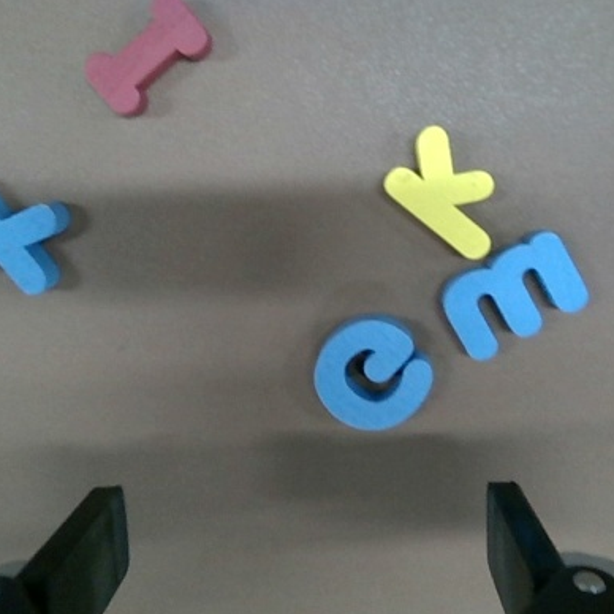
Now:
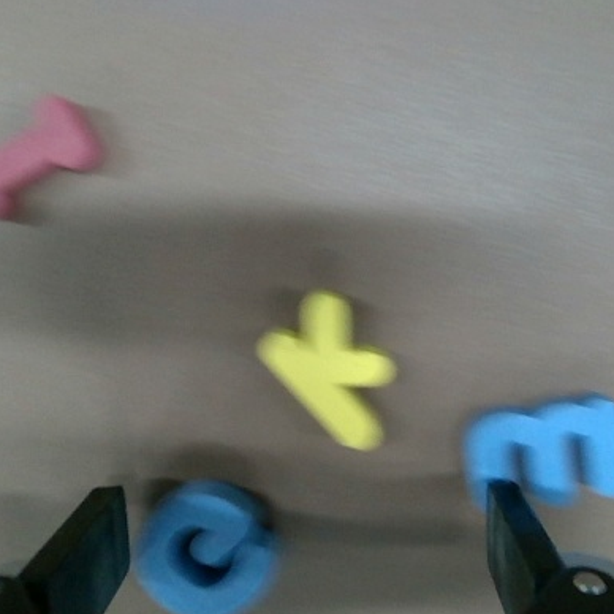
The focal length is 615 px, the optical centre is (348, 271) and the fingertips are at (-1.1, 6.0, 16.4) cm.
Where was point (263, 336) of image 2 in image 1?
[388, 174]
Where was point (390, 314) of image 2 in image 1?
[480, 142]
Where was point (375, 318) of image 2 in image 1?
[469, 148]
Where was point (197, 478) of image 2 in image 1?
[351, 316]
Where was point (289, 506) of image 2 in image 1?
[432, 325]
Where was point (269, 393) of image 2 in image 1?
[395, 226]
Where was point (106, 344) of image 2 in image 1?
[245, 209]
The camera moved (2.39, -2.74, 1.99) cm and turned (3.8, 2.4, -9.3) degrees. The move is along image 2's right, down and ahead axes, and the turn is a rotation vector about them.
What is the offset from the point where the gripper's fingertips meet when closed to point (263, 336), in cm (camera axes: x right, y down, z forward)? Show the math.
In image 1: (388, 174)
Lens distortion: small
Corrected for the turn = (388, 174) rotated by (-3.8, -2.4, 9.3) degrees = (374, 221)
Disparity in y = 221 − 336 = -115 px
Pixels from centre = 221 − 271 = -50 px
Depth = (focal length × move down − pixels from centre × move ahead) / disparity = (615 × (-2.74) − (-50) × 1.99) / (-115) = (-1685.1 − (-99.5)) / (-115) = -1585.6 / (-115) = 13.8 cm
Right of the camera = (x − centre x) × depth / focal length = (263 − 348) × 13.8 / 615 = -1.9 cm
Down from the camera = (y − centre y) × depth / focal length = (336 − 271) × 13.8 / 615 = 1.5 cm
From the fingertips = (right, down, depth) − fingertips = (-1.9, 1.5, 13.8) − (-1.1, 6.0, 16.4) = (-0.8, -4.5, -2.6) cm
Between the fingers? no
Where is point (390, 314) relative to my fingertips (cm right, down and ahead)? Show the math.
In image 1: (480, 142)
Lens distortion: small
Corrected for the turn = (480, 142) rotated by (-3.8, -2.4, 9.3) degrees = (468, 205)
Disparity in y = 205 − 314 = -109 px
Pixels from centre = 205 − 271 = -66 px
Depth = (focal length × move down − pixels from centre × move ahead) / disparity = (615 × (-2.74) − (-66) × 1.99) / (-109) = (-1685.1 − (-131.34)) / (-109) = -1553.76 / (-109) = 14.3 cm
Right of the camera = (x − centre x) × depth / focal length = (390 − 348) × 14.3 / 615 = 1.0 cm
Down from the camera = (y − centre y) × depth / focal length = (314 − 271) × 14.3 / 615 = 1.0 cm
From the fingertips = (right, down, depth) − fingertips = (1.0, 1.0, 14.3) − (-1.1, 6.0, 16.4) = (2.1, -5.0, -2.1) cm
Between the fingers? no
